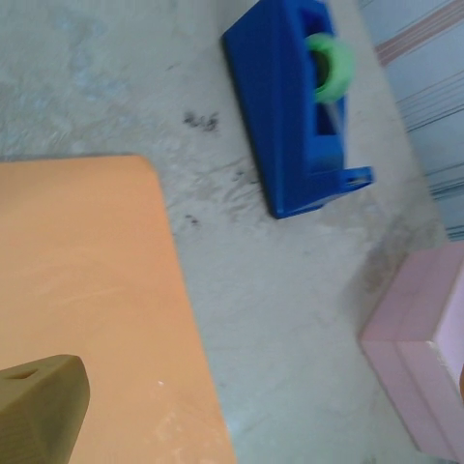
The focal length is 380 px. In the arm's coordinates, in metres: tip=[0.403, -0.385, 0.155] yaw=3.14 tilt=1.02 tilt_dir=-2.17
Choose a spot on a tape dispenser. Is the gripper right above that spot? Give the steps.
Tape dispenser: pixel (295, 106)
Going straight down, the gripper lands at: (87, 360)
Offset right in the image ≈ 0.094 m
Offset up in the image ≈ 0.166 m
Image right, in the arm's axes = (cos(yaw), sin(yaw)) = (cos(3.14), sin(3.14)) = (-1.000, 0.002)
Image up, in the arm's axes = (-sin(yaw), cos(yaw)) = (-0.002, -1.000)
Move = offset right · image right + offset up · image up = 0.094 · (-1.000, 0.002) + 0.166 · (-0.002, -1.000) = (-0.094, -0.166) m
Goal = tip + move = (0.403, -0.385) + (-0.094, -0.166) = (0.309, -0.551) m
Length of the move = √((-0.094)² + (-0.166)²) = 0.191 m
Lined up (within 0.02 m)? 0.191 ≥ 0.02, so no
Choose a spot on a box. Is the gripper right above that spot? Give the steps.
Box: pixel (435, 358)
Going straight down, the gripper lands at: (87, 360)
Offset right in the image ≈ 0.238 m
Offset up in the image ≈ 0.001 m
Image right, in the arm's axes = (cos(yaw), sin(yaw)) = (cos(3.14), sin(3.14)) = (-1.000, 0.002)
Image up, in the arm's axes = (-sin(yaw), cos(yaw)) = (-0.002, -1.000)
Move = offset right · image right + offset up · image up = 0.238 · (-1.000, 0.002) + 0.001 · (-0.002, -1.000) = (-0.238, -0.001) m
Goal = tip + move = (0.403, -0.385) + (-0.238, -0.001) = (0.165, -0.386) m
Length of the move = √((-0.238)² + (-0.001)²) = 0.238 m
Lined up (within 0.02 m)? 0.238 ≥ 0.02, so no
